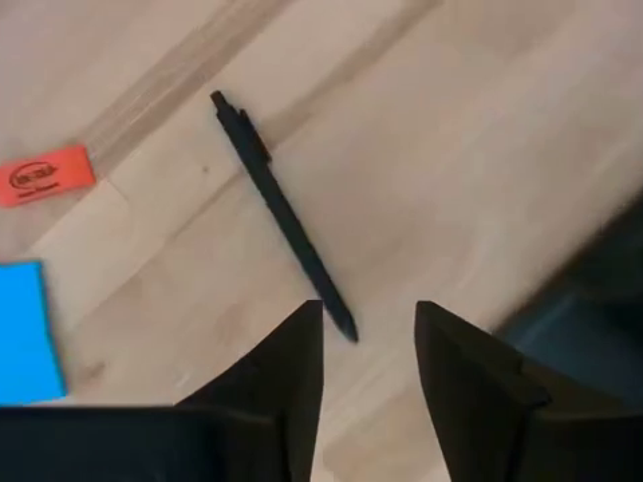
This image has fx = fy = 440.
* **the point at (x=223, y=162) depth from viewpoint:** 231 millimetres
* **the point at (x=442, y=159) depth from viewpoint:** 228 millimetres
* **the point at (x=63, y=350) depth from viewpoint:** 242 millimetres
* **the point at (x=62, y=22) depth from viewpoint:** 227 millimetres
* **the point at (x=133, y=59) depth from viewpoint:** 227 millimetres
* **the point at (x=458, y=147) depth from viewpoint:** 228 millimetres
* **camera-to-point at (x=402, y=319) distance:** 236 millimetres
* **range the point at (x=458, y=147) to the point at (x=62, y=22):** 220 millimetres
